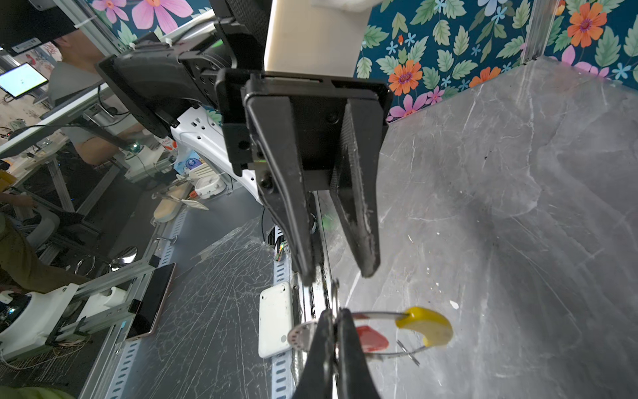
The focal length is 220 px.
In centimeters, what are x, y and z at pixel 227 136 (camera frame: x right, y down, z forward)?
(-6.6, -3.3, 13.8)

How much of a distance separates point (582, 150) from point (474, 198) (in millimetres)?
218

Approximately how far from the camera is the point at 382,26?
583 millimetres

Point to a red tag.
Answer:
(371, 336)

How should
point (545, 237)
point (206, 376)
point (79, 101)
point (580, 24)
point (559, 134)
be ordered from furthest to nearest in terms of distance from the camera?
1. point (79, 101)
2. point (580, 24)
3. point (559, 134)
4. point (206, 376)
5. point (545, 237)

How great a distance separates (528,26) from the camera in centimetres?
63.9

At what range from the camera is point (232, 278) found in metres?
0.523

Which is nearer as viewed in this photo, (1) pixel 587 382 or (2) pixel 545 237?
(1) pixel 587 382

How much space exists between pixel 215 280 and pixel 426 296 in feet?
1.534

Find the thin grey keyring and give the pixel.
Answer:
(397,352)

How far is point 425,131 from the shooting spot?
0.609 meters

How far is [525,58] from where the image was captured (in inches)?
27.18

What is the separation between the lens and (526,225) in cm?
38.4

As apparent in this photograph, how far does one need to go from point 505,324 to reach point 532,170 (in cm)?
28.8

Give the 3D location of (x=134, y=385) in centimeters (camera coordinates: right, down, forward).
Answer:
(-40.2, 36.0, 44.8)

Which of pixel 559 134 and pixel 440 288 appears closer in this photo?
pixel 440 288

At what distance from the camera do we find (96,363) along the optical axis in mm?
512

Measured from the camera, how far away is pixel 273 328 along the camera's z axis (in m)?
0.392

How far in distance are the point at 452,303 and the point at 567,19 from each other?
739 mm
